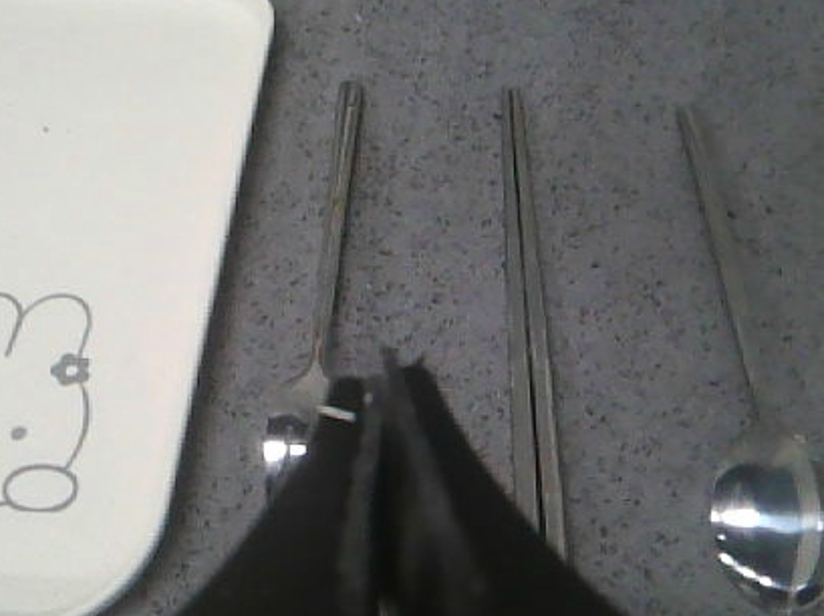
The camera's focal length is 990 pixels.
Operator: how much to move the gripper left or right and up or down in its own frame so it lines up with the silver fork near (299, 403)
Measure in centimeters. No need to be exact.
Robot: Left by 2cm, down by 10cm.
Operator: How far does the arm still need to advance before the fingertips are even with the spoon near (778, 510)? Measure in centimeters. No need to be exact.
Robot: 13cm.
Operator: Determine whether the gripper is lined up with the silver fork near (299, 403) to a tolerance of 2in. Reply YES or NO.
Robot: NO.
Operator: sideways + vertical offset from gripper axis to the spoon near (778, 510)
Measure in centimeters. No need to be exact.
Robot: Right by 11cm, down by 11cm.
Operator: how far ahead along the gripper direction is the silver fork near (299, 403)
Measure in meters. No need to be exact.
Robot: 0.16m.
